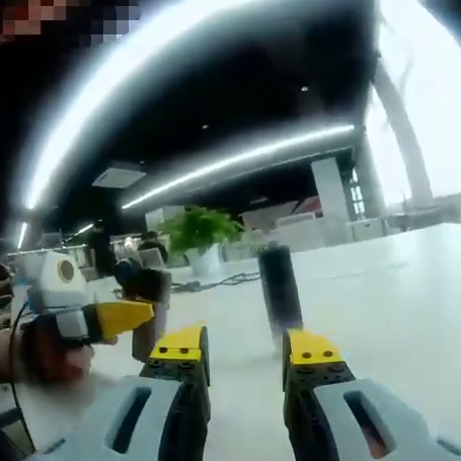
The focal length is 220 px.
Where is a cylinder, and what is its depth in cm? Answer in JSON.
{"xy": [278, 287], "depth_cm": 20.0}
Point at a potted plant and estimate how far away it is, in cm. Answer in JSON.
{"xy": [201, 231], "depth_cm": 87.4}
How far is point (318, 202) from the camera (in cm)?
496.7
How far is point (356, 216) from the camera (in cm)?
487.8
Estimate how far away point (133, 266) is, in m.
0.53
